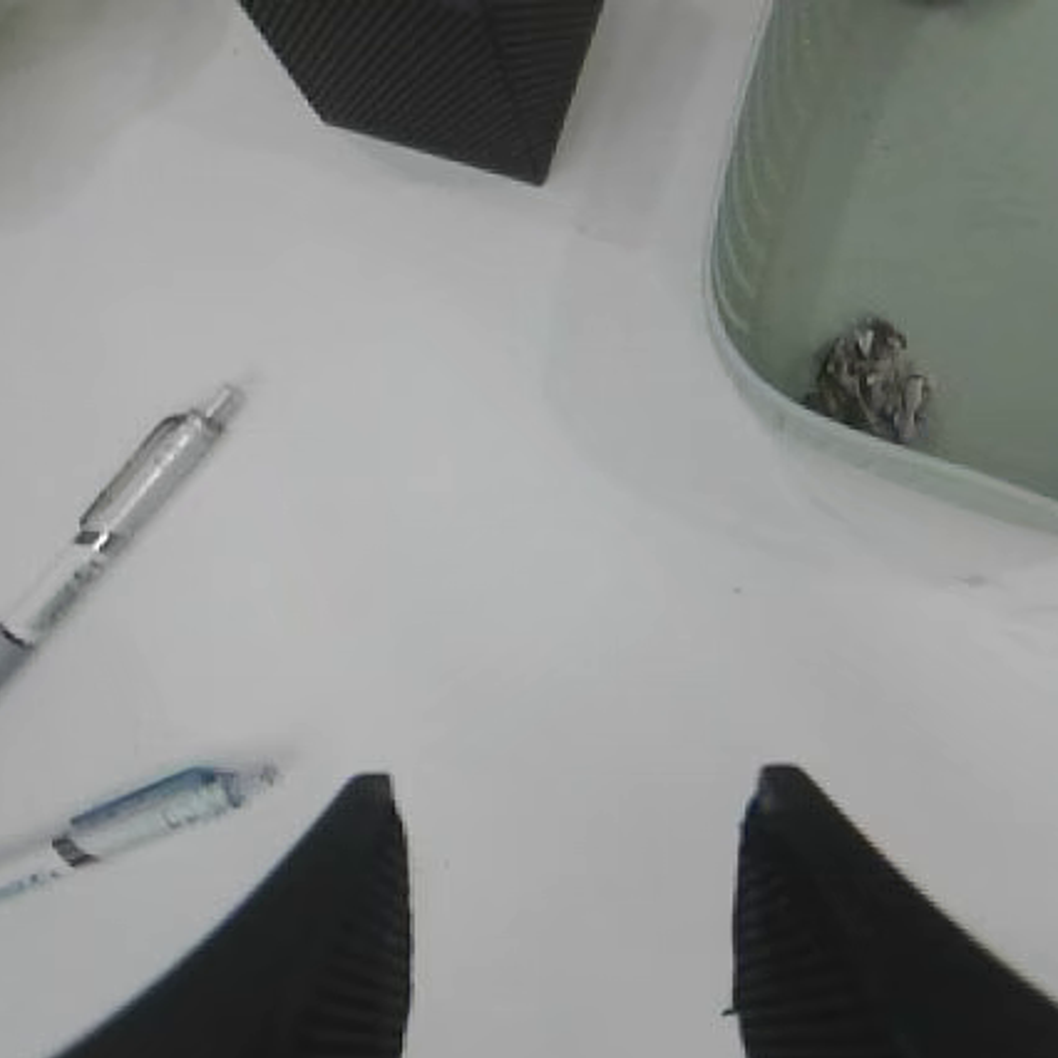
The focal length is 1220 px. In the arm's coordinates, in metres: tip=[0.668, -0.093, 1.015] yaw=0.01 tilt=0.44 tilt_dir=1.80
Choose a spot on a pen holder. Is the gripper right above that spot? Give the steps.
Pen holder: pixel (468, 80)
Where the gripper would land: (631, 641)
Offset right in the image ≈ -0.038 m
Offset up in the image ≈ 0.141 m
Image right, in the arm's axes = (cos(yaw), sin(yaw)) = (cos(0.01), sin(0.01)) = (1.000, 0.010)
Image up, in the arm's axes = (-sin(yaw), cos(yaw)) = (-0.010, 1.000)
Move = offset right · image right + offset up · image up = -0.038 · (1.000, 0.010) + 0.141 · (-0.010, 1.000) = (-0.039, 0.141) m
Goal = tip + move = (0.668, -0.093) + (-0.039, 0.141) = (0.629, 0.048) m
Distance to move = √((-0.039)² + 0.141²) = 0.146 m
Lined up (within 0.02 m)? 0.146 ≥ 0.02, so no
